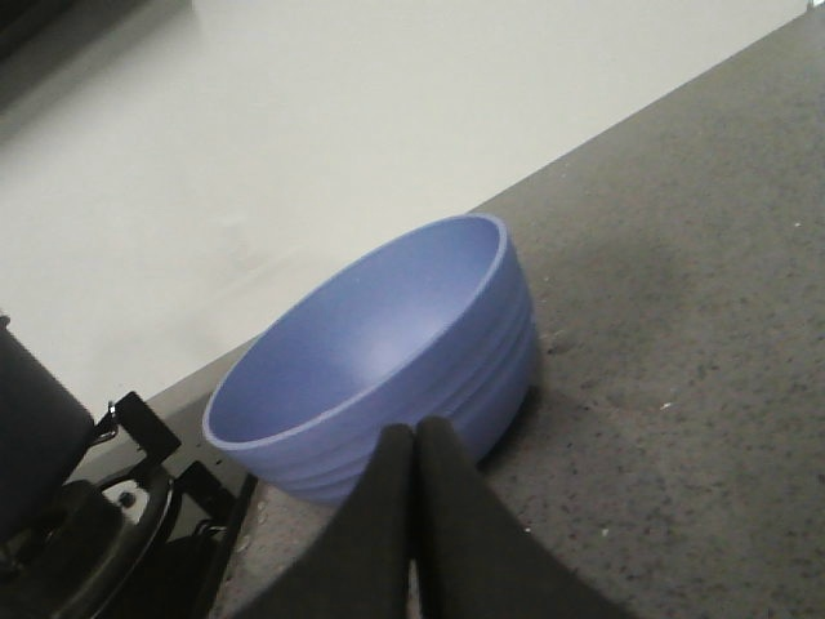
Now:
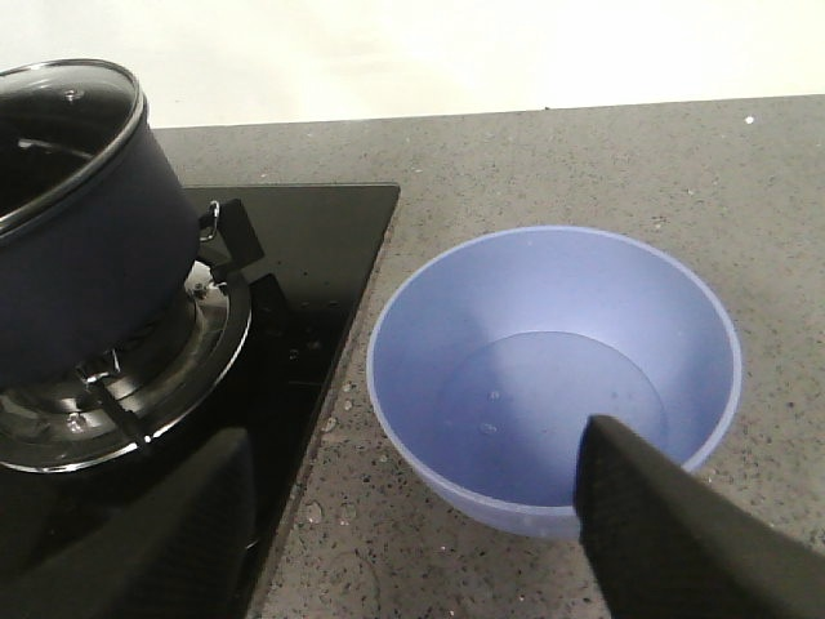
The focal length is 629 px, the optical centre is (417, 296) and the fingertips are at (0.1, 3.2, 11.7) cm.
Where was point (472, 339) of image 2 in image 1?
[350, 392]
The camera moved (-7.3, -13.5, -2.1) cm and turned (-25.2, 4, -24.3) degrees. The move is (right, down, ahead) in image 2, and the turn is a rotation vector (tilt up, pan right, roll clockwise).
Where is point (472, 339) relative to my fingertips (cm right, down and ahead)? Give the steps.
Same point in image 1: (350, 392)
Lens distortion: small
Without the rotation = (350, 392) rotated by (25.2, -4, 24.3) degrees = (327, 69)
Shift in y = 69 - 339 = -270 px
Pixels from centre = 69 - 296 = -227 px
Depth = (focal length * move down - pixels from centre * move ahead) / shift = (629 * (-13.5) - (-227) * (-2.1)) / (-270) = (-8491.5 - 476.7) / (-270) = -8968.2 / (-270) = 33.2 cm
Right of the camera = (x - centre x) * depth / focal length = (472 - 417) * 33.2 / 629 = 2.9 cm
Down from the camera = (y - centre y) * depth / focal length = (339 - 296) * 33.2 / 629 = 2.3 cm
From the fingertips = (right, down, depth) - fingertips = (2.9, 2.3, 33.2) - (0.1, 3.2, 11.7) = (2.8, -0.9, 21.5) cm
Between the fingers? no
